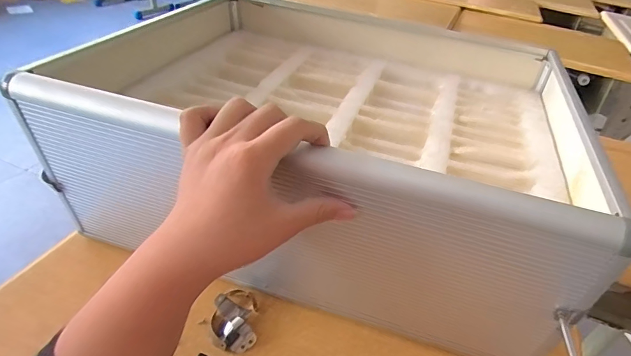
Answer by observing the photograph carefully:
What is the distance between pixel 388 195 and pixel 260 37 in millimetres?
385

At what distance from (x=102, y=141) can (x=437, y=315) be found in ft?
1.302

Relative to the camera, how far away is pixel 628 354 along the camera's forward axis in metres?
1.049

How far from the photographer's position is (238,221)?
0.239 metres

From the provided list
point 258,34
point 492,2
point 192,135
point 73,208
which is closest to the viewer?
point 192,135

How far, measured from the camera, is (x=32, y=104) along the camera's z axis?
351 millimetres

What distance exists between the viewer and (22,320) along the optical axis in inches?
16.08

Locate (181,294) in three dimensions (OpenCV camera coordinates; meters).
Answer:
(-0.084, 0.074, 0.246)

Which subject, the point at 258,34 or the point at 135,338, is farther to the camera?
the point at 258,34

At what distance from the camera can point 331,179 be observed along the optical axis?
0.343m

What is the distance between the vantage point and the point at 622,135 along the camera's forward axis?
1.296m

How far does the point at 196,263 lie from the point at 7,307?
0.287 metres

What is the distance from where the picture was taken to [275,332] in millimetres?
376

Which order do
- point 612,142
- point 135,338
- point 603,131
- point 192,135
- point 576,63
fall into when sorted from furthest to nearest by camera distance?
point 603,131 > point 576,63 > point 612,142 > point 192,135 > point 135,338

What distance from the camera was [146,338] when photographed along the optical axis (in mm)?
242

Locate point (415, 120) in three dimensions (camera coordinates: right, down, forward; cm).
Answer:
(12.6, -7.2, 45.5)

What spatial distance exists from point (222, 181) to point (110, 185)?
27.8 centimetres

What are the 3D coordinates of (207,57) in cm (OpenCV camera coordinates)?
(-15.4, -17.4, 55.8)

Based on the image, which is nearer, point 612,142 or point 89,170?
point 89,170

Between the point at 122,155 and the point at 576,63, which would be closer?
the point at 122,155

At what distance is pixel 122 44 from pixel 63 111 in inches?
4.73

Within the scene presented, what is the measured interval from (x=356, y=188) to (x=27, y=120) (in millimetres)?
295

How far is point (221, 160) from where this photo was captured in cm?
25.0
